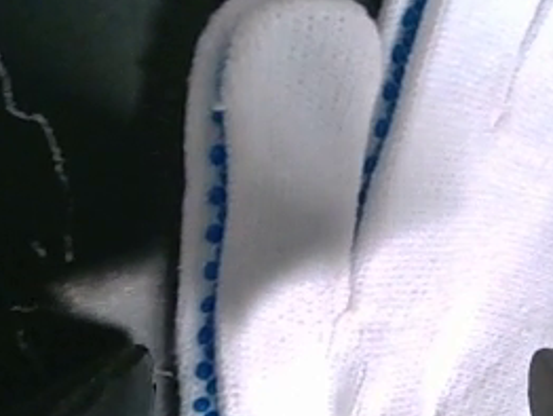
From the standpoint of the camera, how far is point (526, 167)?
180 mm

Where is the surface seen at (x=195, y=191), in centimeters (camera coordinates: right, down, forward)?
(-1.3, -0.3, 14.2)

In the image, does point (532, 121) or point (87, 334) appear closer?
point (87, 334)

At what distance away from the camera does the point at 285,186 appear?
0.468 feet

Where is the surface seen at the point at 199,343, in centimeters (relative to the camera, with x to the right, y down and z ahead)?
(-1.4, 2.4, 14.9)

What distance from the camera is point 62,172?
133 millimetres

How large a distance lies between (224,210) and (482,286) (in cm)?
6.9

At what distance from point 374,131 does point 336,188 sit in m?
0.01

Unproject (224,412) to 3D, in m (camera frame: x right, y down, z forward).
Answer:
(-0.009, 0.038, 0.151)

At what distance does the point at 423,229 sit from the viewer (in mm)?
167

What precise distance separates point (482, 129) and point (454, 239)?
0.02 m

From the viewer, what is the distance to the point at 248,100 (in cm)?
13.4

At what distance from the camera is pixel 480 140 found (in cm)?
16.8

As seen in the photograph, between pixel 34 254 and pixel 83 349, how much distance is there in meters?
0.02

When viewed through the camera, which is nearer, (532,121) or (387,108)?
(387,108)

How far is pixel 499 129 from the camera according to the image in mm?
171

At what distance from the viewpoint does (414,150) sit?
6.22 inches

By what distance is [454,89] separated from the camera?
0.16 m

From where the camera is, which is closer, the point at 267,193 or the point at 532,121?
the point at 267,193

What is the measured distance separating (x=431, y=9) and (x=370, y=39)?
17 mm
